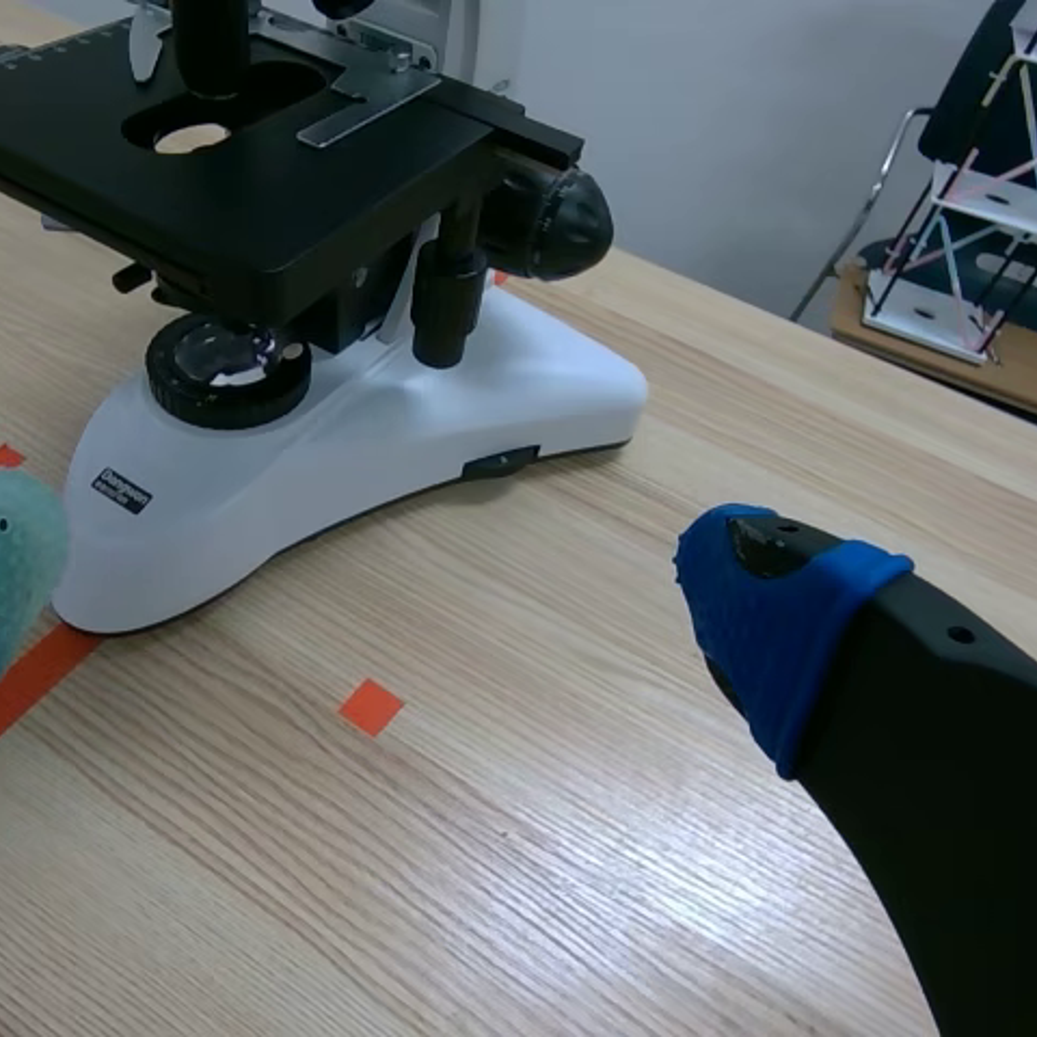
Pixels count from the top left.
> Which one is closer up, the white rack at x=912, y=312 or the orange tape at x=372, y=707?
the orange tape
